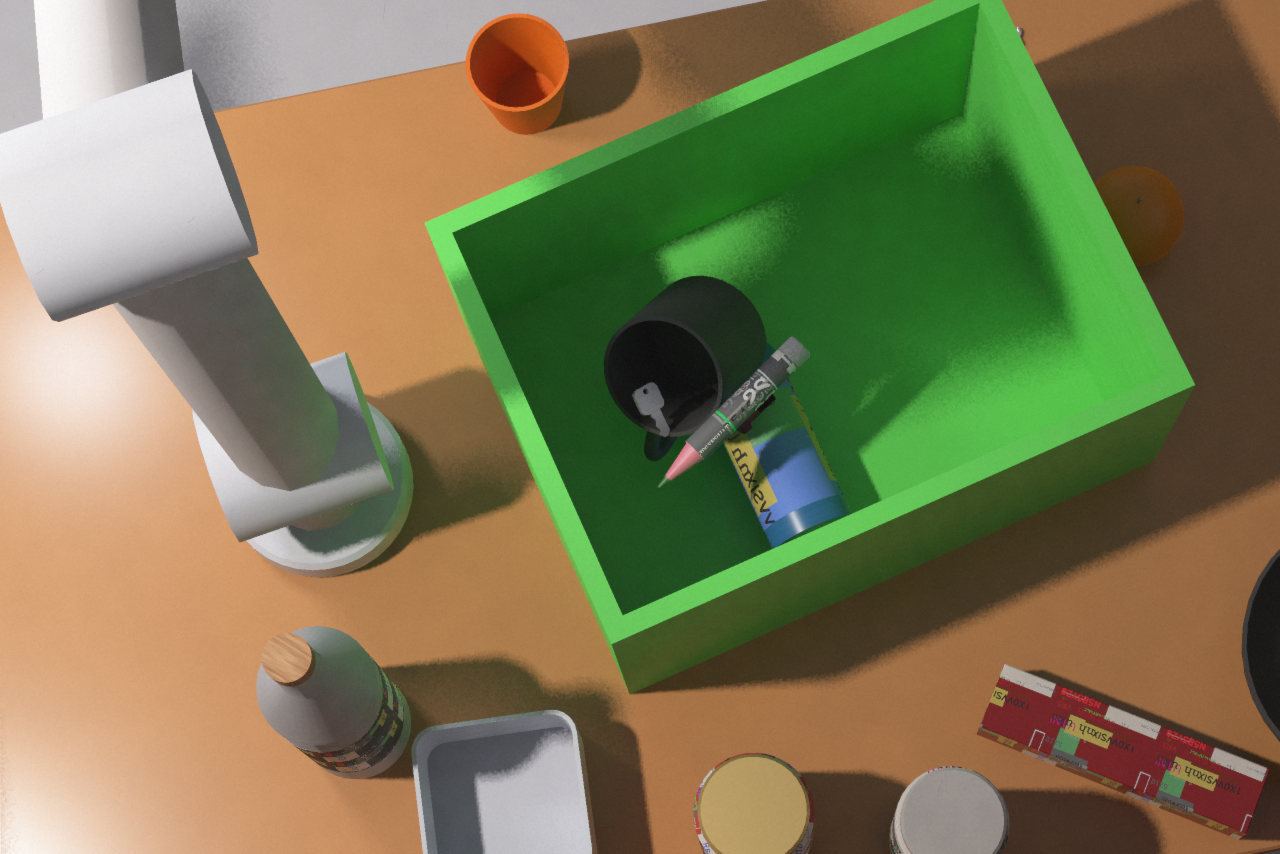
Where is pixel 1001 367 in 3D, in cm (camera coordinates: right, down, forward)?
(25.4, -4.2, 212.7)

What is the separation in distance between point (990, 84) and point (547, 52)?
32.6 centimetres

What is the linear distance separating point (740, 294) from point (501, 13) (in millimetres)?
930

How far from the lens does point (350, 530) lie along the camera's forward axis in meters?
2.090

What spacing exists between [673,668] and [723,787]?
0.464 feet

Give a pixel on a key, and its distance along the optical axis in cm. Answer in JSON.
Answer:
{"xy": [651, 405], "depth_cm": 200.9}

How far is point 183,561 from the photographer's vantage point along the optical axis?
2.127 m

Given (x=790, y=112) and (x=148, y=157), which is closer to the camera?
(x=148, y=157)

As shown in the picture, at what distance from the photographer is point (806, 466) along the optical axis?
2059mm

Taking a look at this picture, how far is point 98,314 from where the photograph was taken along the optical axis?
7.123 ft

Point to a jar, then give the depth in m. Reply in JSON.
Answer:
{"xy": [754, 808], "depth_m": 1.941}

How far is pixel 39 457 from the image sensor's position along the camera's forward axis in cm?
214.9

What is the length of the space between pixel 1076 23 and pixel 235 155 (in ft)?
2.021

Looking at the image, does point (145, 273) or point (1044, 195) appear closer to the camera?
point (145, 273)

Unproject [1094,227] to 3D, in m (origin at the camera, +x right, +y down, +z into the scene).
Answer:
(0.289, -0.127, 1.922)

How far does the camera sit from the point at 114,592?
6.969ft

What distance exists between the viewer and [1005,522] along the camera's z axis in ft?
6.842

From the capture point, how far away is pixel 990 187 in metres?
2.158

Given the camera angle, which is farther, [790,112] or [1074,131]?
[1074,131]
